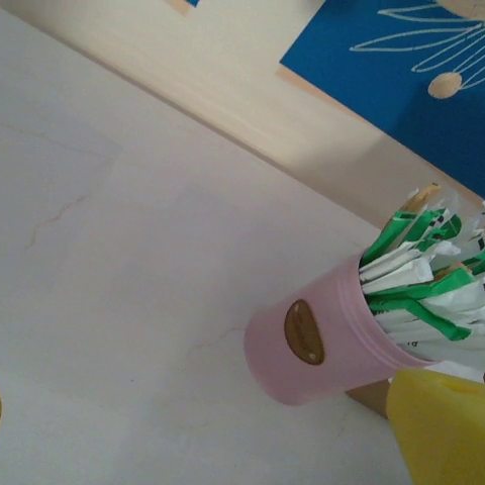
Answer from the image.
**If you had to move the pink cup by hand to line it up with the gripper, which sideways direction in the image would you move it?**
left

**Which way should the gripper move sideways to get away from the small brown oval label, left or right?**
left

